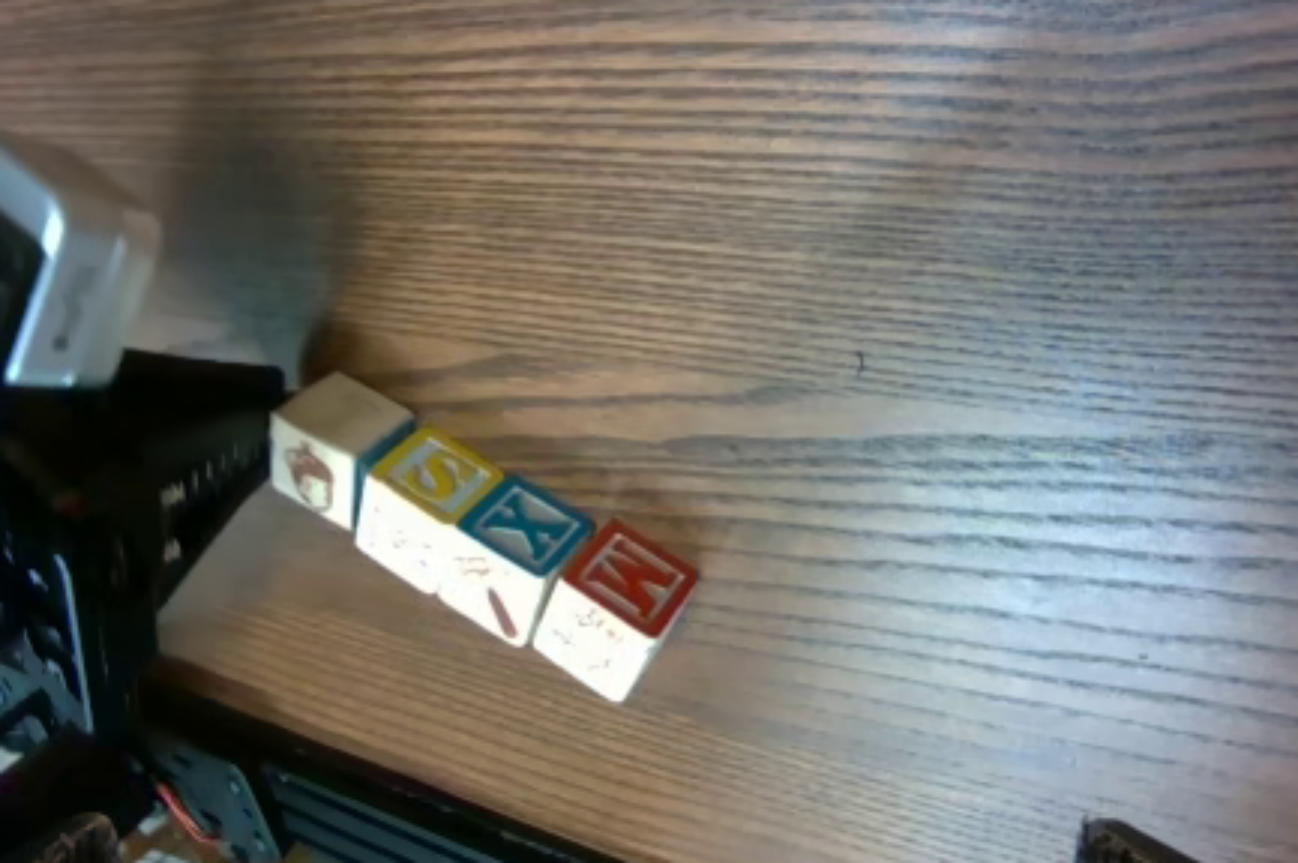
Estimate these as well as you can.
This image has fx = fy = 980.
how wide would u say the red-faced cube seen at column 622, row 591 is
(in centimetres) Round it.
3
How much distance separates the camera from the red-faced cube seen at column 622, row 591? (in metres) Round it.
0.25
